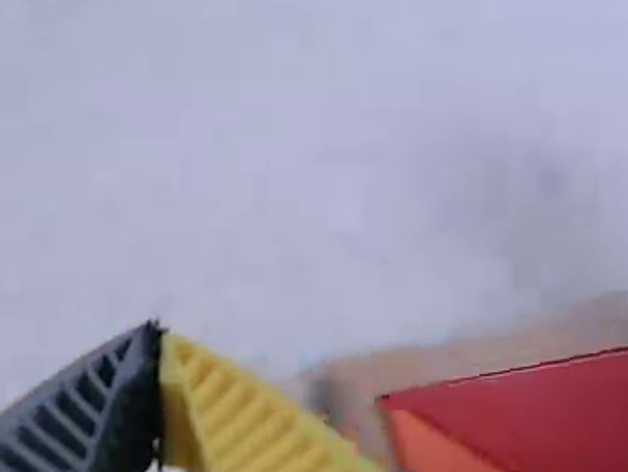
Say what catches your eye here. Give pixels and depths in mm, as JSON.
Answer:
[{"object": "tray", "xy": [491, 356], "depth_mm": 231}]

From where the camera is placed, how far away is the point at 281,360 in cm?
22.1

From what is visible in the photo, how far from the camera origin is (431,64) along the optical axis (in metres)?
0.273

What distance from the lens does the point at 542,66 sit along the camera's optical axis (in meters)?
0.280

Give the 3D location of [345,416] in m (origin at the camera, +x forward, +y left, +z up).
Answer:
(0.216, -0.007, -0.045)

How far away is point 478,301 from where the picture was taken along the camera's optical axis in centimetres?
23.9

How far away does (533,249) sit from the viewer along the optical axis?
249 mm

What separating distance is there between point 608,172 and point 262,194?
0.105 meters

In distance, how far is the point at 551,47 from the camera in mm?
284

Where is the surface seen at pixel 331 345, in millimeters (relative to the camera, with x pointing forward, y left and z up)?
(225, -4, -28)

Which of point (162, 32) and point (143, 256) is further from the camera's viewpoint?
point (162, 32)

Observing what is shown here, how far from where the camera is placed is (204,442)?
0.105m

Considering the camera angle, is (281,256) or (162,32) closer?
(281,256)

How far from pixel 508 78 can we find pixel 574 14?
1.50 inches

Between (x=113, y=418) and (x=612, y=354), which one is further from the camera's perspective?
(x=612, y=354)

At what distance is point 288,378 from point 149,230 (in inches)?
2.18

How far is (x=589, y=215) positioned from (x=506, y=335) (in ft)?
0.159

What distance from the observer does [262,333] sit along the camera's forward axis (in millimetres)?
223
